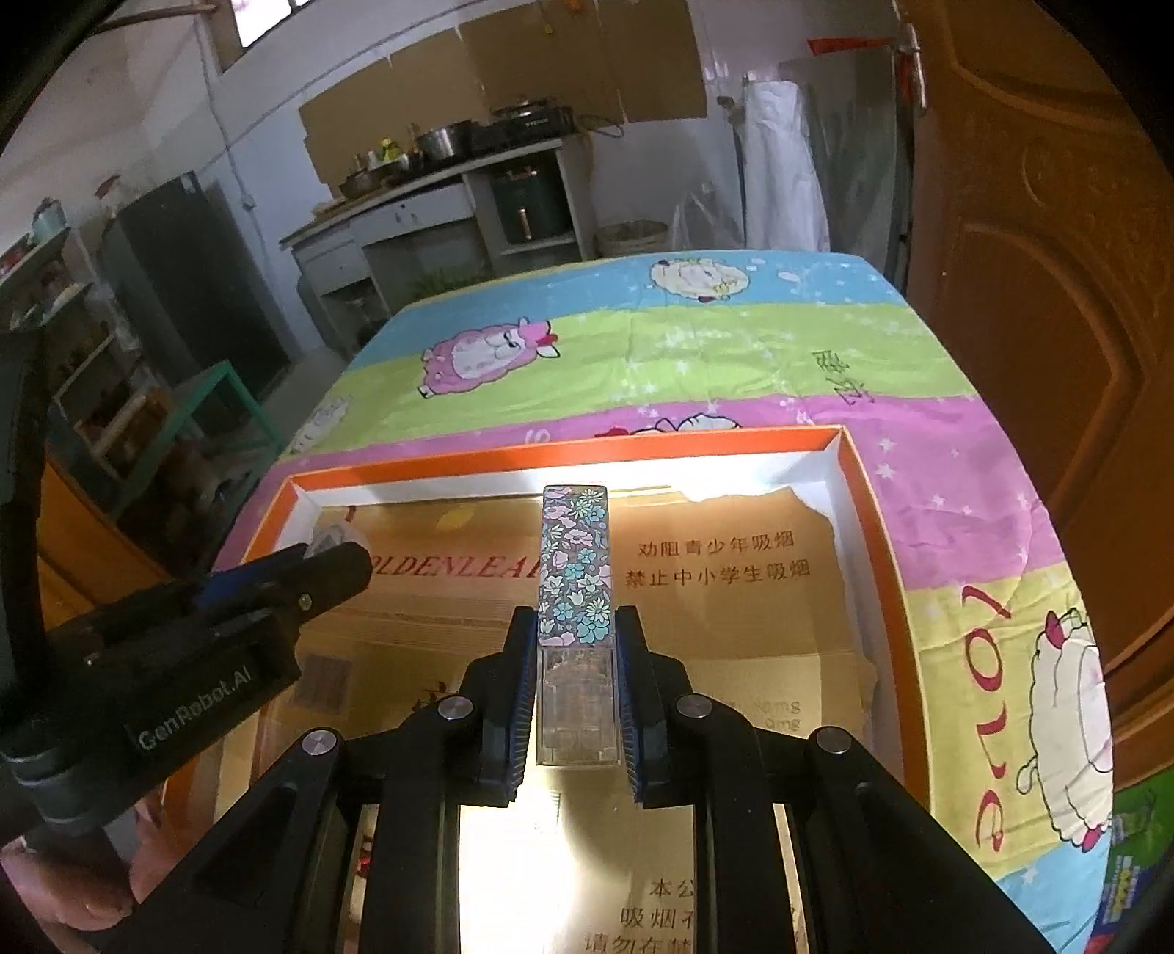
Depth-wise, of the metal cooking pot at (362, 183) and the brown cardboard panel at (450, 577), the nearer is the brown cardboard panel.
